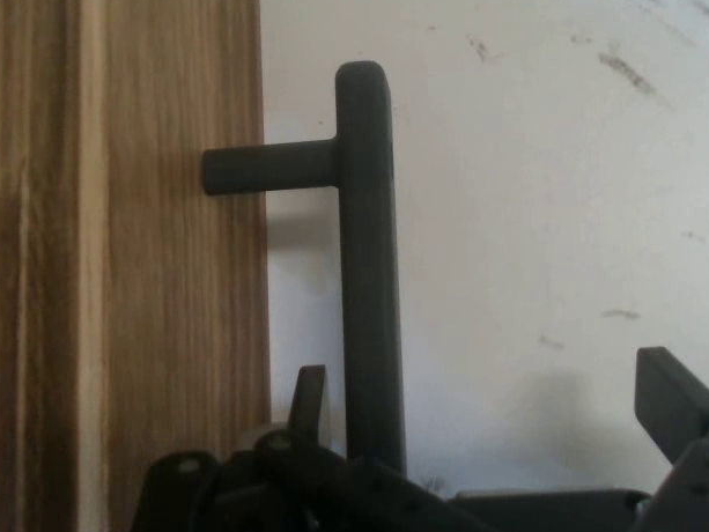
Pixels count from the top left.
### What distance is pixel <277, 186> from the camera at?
20.4 centimetres, roughly.

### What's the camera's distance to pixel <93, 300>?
It's roughly 14.7 centimetres from the lens.

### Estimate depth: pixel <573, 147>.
That's 25.2 centimetres.

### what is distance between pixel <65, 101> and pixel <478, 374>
It comes to 16.3 centimetres.

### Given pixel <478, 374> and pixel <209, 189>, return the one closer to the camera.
Pixel <209, 189> is closer.

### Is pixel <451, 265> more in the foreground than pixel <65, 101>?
no

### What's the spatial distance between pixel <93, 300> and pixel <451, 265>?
Close to 14.1 centimetres.

